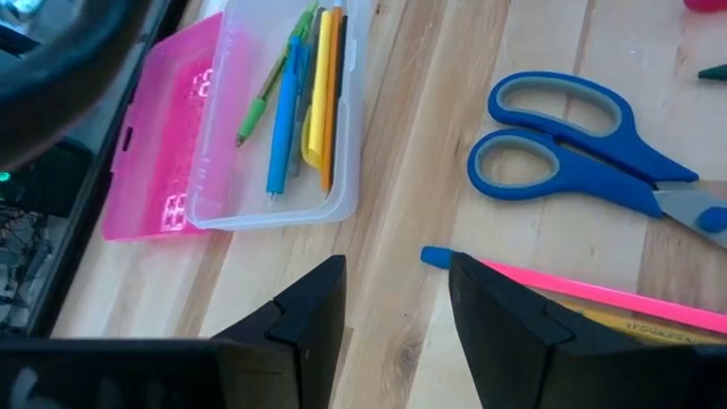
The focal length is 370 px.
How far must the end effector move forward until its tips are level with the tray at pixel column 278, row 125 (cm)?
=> 18.3 cm along the approach axis.
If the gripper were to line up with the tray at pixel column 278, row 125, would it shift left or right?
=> Left, that's it.
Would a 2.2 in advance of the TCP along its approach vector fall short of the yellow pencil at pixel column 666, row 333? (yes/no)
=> no
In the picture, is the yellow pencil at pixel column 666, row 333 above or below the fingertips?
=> In the picture, the yellow pencil at pixel column 666, row 333 is below the fingertips.
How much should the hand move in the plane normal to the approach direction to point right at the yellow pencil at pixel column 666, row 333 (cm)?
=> It's 11.2 cm to the right and 4.3 cm down in the gripper's frame.
